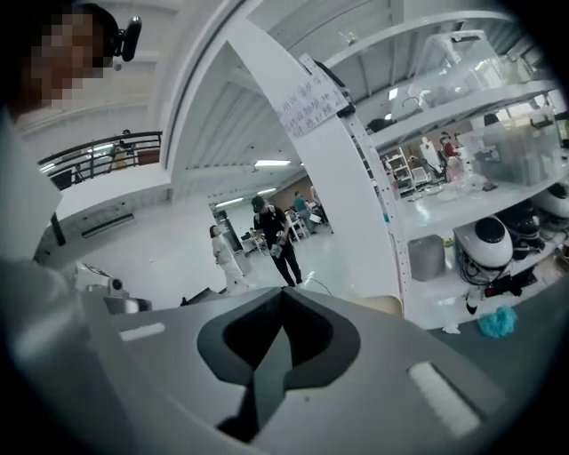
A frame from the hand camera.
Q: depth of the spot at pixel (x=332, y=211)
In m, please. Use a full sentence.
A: The image puts the spot at pixel (x=332, y=211) at a depth of 0.56 m.
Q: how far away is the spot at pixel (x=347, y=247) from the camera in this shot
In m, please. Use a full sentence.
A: In camera coordinates, the spot at pixel (x=347, y=247) has a depth of 0.57 m.
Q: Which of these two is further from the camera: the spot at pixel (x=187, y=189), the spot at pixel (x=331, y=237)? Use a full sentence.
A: As for the spot at pixel (x=187, y=189) and the spot at pixel (x=331, y=237), the farther away is the spot at pixel (x=331, y=237).
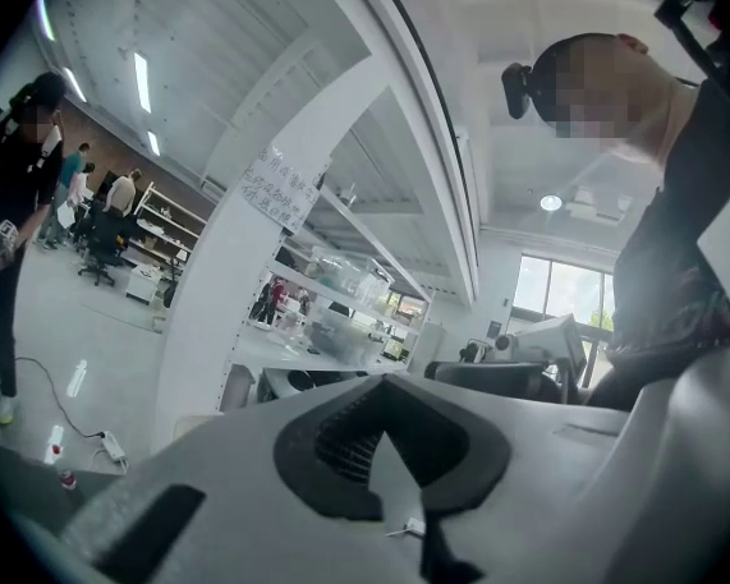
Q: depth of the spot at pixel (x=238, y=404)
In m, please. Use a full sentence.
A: The image puts the spot at pixel (x=238, y=404) at a depth of 0.88 m.
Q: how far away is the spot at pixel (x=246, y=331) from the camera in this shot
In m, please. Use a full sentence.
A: In camera coordinates, the spot at pixel (x=246, y=331) has a depth of 1.00 m.
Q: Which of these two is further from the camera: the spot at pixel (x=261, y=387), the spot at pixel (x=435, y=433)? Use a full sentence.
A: As for the spot at pixel (x=261, y=387) and the spot at pixel (x=435, y=433), the farther away is the spot at pixel (x=261, y=387).
